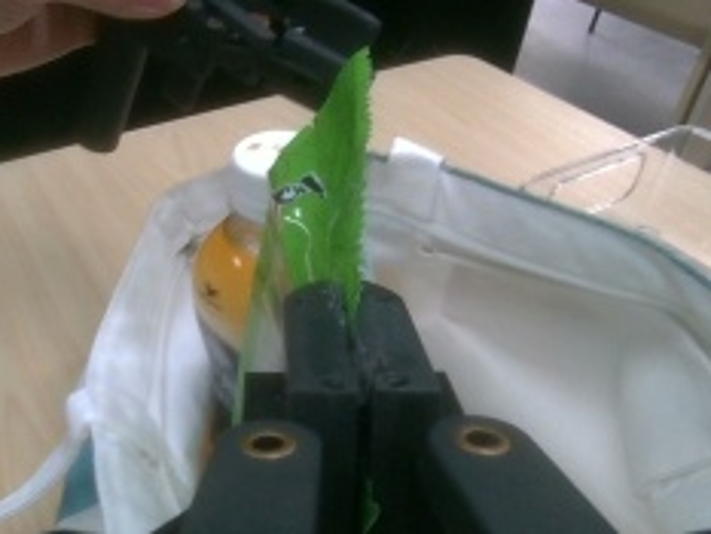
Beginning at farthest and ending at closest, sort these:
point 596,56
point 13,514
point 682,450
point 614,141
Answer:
point 596,56, point 614,141, point 13,514, point 682,450

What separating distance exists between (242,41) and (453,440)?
21.3cm

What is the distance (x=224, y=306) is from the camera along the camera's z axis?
0.681 feet

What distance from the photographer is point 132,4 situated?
0.245m

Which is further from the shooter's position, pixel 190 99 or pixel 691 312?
pixel 190 99

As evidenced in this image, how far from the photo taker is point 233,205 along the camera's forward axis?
0.202 metres

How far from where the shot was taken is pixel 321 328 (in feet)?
0.309

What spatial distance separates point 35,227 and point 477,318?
29.6 centimetres

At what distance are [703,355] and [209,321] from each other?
163mm

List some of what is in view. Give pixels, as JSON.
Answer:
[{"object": "packet", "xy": [318, 212]}]

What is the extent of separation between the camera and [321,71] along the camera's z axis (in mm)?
263

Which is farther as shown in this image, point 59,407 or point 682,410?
point 59,407

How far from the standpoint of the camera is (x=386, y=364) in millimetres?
84

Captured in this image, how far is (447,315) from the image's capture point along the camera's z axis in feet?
1.163

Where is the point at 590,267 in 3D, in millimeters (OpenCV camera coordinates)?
(81, 0, 241)

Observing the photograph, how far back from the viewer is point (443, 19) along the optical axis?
5.116 ft

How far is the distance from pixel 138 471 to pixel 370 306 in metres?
0.142

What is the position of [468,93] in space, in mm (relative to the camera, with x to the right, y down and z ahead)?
(103, -162, 643)
